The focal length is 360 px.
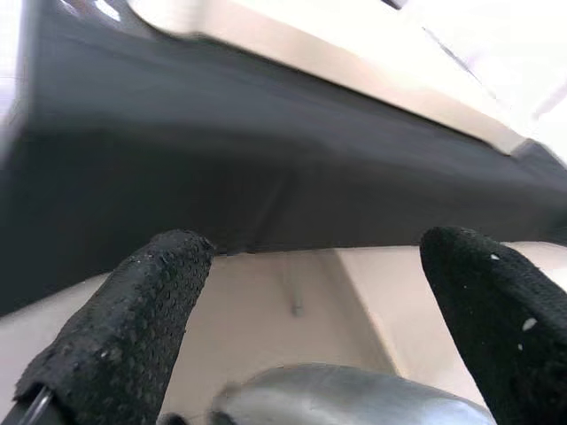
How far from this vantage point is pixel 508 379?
0.215 feet

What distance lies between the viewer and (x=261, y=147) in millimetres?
200

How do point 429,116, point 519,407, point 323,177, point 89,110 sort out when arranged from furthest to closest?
1. point 429,116
2. point 323,177
3. point 89,110
4. point 519,407

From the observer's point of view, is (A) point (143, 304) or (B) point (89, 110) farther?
(B) point (89, 110)

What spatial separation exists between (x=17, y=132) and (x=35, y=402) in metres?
0.13

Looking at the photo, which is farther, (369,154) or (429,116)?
(429,116)

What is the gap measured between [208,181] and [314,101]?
0.377 ft

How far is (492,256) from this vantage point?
74mm

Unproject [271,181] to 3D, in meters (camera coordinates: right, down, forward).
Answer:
(-0.008, -0.018, 0.211)

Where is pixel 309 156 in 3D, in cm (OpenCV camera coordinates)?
(1.4, -3.3, 21.6)

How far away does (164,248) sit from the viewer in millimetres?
80

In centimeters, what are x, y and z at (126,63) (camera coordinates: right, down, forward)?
(-8.3, -7.7, 18.6)

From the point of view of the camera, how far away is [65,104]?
14.9 cm

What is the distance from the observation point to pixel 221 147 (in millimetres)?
187

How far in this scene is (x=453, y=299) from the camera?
84mm

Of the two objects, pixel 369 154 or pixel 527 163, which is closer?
pixel 369 154

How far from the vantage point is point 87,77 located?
0.16 metres

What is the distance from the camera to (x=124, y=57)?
7.48 inches

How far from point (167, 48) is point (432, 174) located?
21.1 centimetres

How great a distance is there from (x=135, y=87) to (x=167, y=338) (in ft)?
0.47

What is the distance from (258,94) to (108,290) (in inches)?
7.40

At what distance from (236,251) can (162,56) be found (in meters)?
0.13

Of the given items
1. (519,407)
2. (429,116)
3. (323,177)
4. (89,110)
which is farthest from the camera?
(429,116)
